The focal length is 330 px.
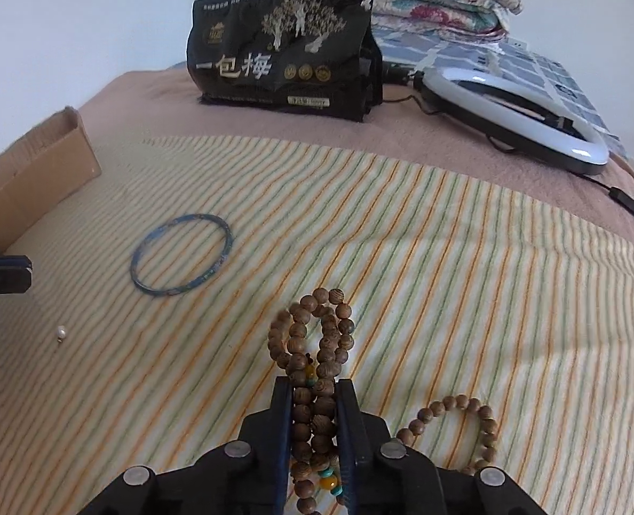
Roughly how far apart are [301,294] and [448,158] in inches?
7.34

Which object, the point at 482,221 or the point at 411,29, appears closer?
the point at 482,221

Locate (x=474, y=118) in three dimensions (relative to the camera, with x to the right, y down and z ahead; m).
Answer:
(0.151, -0.139, 0.274)

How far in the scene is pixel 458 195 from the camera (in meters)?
0.218

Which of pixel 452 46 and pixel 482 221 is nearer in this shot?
pixel 482 221

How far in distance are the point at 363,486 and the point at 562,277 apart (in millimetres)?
182

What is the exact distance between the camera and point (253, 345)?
5.97 inches

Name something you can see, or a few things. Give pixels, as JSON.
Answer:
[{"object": "wooden bead necklace", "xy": [313, 335]}]

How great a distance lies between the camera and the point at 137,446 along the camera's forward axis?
11.8 cm

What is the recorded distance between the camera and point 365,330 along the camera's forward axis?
152 mm

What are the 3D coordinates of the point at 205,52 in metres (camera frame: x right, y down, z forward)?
(-0.133, -0.259, 0.331)

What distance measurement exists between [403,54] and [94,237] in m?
0.671

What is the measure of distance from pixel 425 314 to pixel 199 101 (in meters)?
0.402

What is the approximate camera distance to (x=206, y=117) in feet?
1.143

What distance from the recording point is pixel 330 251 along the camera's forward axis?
18.6cm

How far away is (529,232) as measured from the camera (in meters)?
0.192

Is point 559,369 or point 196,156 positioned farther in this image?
point 196,156

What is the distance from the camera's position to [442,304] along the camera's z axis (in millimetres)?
160
